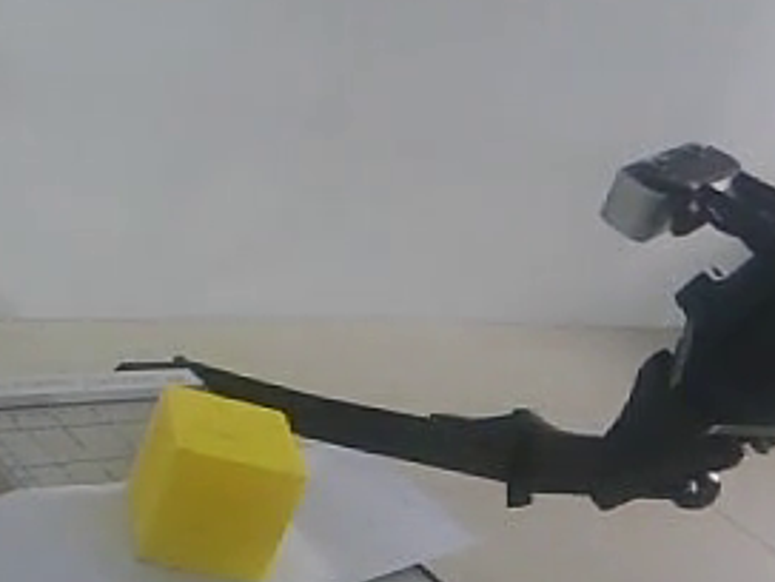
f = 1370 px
Q1. If you covered the right half of this photo with your hand, would most of the cube @ (x=220, y=466) still be visible?
A1. yes

Q2. If we cropped this photo down to only its left half, would the cube @ (x=220, y=466) still be in it?
A2. yes

